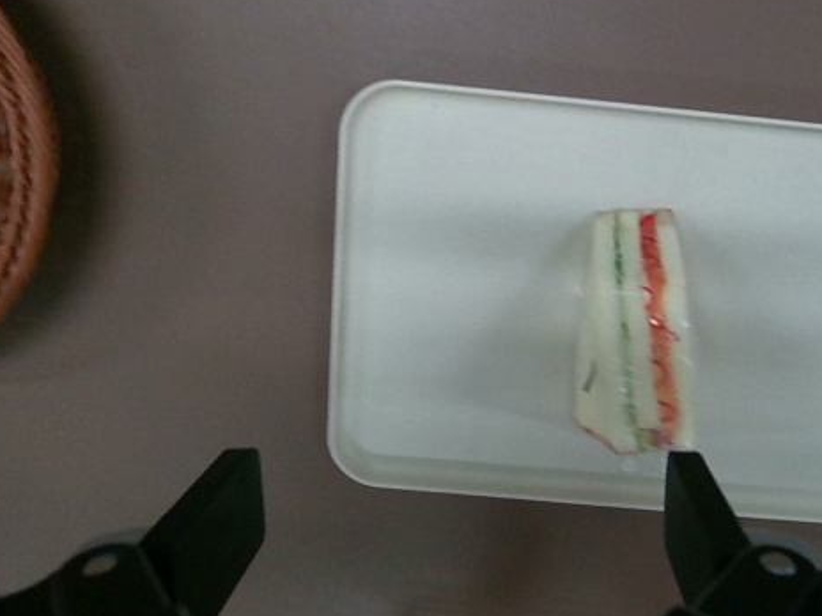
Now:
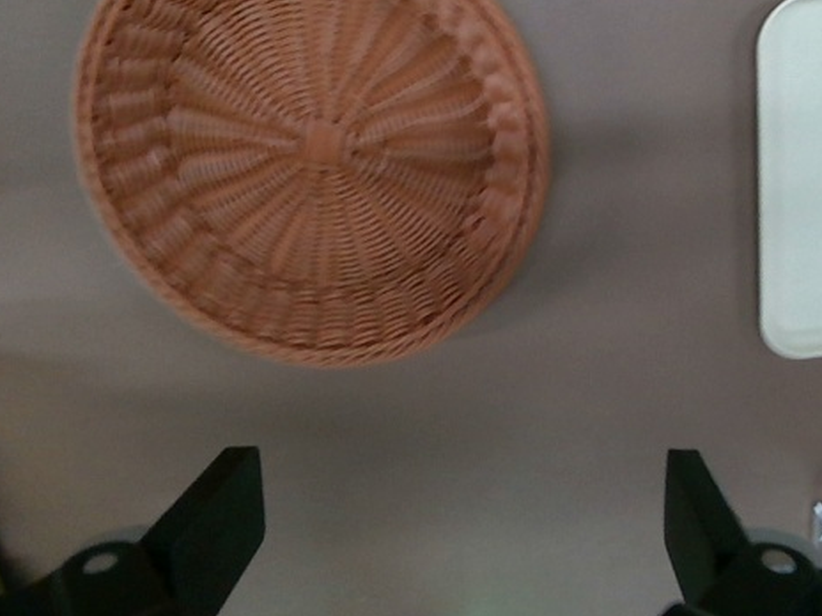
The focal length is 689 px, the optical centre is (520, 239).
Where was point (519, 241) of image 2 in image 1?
[4, 284]
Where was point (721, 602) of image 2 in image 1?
on the gripper
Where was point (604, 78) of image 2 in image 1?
[179, 128]
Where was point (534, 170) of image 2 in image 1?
[25, 206]
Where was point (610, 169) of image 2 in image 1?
[178, 228]
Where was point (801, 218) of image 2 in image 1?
[388, 328]
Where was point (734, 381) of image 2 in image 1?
[305, 497]
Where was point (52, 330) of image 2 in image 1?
out of view
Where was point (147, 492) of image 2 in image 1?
out of view
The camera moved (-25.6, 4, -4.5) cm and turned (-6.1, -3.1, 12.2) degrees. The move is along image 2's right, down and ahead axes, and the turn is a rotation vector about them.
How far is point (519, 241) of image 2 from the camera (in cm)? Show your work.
In image 1: (4, 284)
Lens distortion: small
Without the rotation = (4, 284) rotated by (6.1, 3.1, -12.2) degrees = (76, 310)
Parallax in x = 76 - 519 = -443 px
Pixels from centre = 76 - 520 = -444 px
Depth = (focal length * move right - pixels from centre * move ahead) / parallax = (689 * (-25.6) - (-444) * (-4.5)) / (-443) = (-17638.4 - 1998) / (-443) = -19636.4 / (-443) = 44.3 cm
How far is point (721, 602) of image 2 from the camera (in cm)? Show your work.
In image 1: it moves with the camera, so can't triangulate
Depth by eye ~ 9.3 cm
